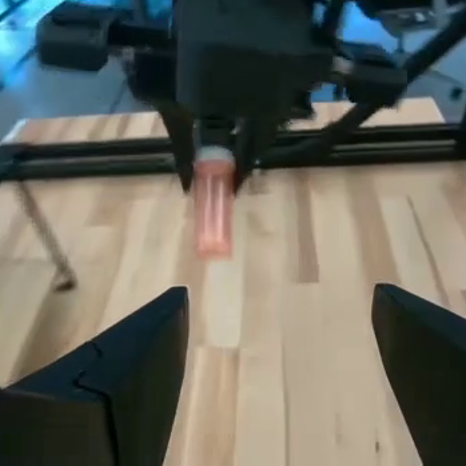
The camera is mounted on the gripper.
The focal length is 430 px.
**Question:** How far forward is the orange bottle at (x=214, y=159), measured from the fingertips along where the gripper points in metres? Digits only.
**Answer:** 0.165

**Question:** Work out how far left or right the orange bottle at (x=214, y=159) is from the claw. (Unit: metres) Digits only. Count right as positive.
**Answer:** -0.027

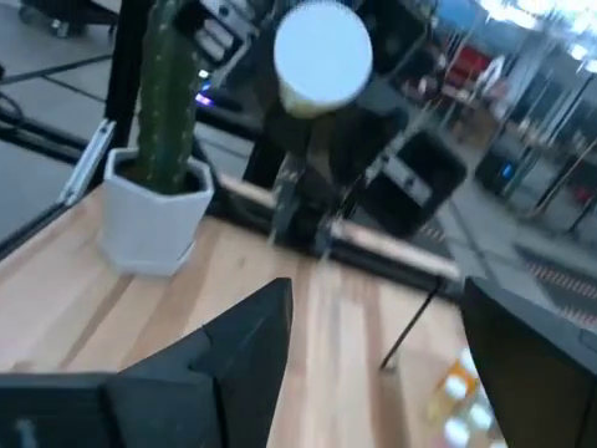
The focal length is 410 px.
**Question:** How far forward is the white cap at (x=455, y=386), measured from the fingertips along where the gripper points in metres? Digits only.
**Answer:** 0.291

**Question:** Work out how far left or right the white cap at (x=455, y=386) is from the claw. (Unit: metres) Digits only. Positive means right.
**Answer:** 0.126

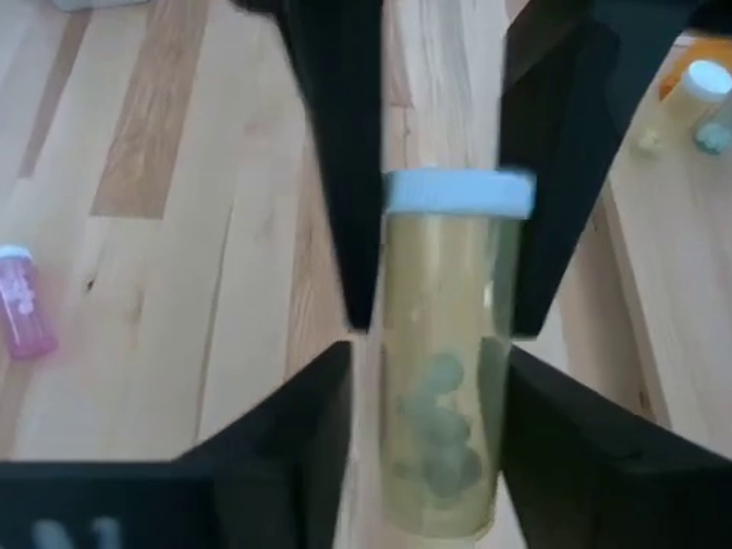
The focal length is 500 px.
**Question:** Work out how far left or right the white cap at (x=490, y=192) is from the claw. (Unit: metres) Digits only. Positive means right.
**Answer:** 0.007

